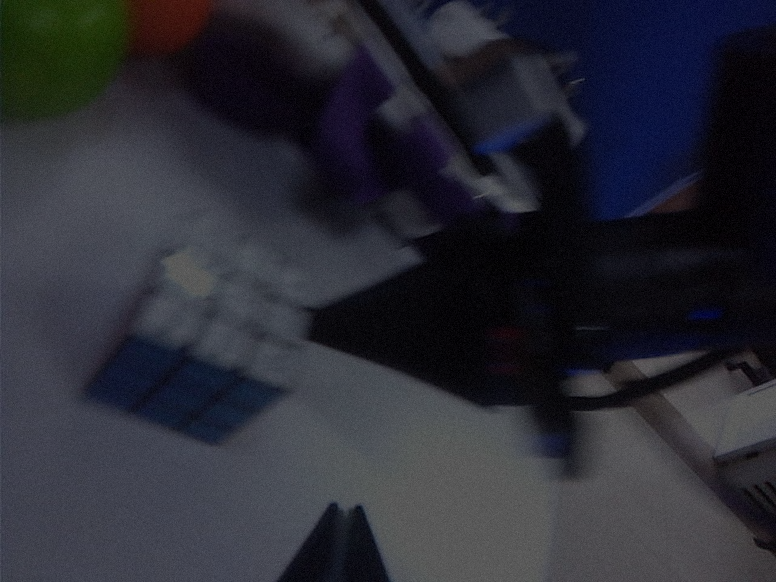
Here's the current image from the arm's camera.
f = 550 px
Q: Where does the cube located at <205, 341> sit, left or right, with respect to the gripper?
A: Left
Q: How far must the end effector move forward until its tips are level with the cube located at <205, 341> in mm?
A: 86 millimetres
